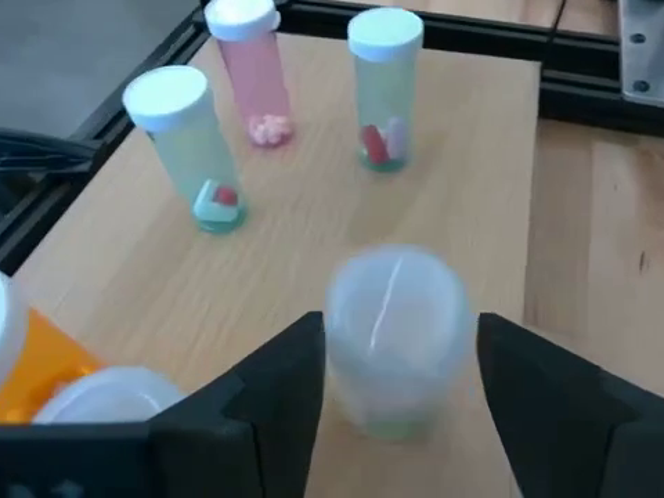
### If I'm looking through this camera, how far away is the pink bottle? A rough figure will do.
Approximately 181 millimeters.

